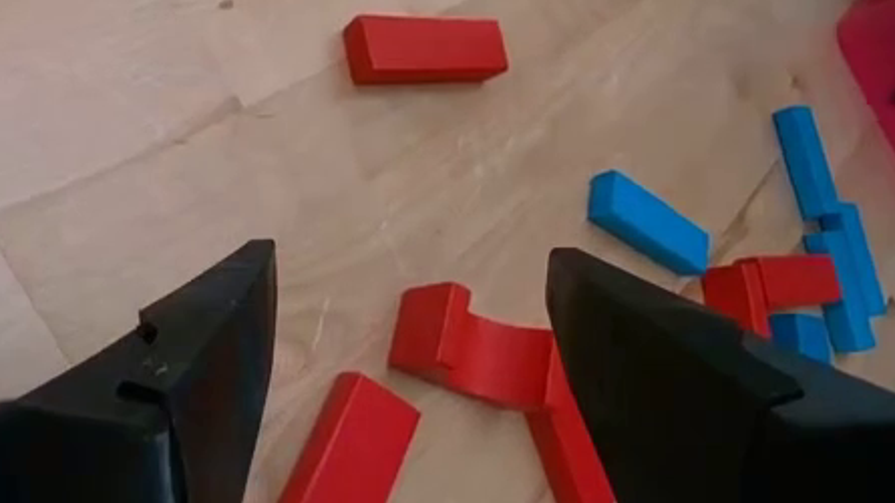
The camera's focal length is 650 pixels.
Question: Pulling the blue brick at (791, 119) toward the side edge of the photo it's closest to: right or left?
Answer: right

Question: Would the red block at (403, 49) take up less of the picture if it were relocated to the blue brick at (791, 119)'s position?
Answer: yes

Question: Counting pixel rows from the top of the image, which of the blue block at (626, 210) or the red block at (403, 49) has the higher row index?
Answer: the blue block

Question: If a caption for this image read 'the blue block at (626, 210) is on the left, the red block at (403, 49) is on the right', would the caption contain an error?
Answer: yes

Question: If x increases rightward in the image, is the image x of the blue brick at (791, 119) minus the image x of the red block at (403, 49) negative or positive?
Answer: positive

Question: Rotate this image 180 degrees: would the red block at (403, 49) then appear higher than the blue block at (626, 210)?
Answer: no

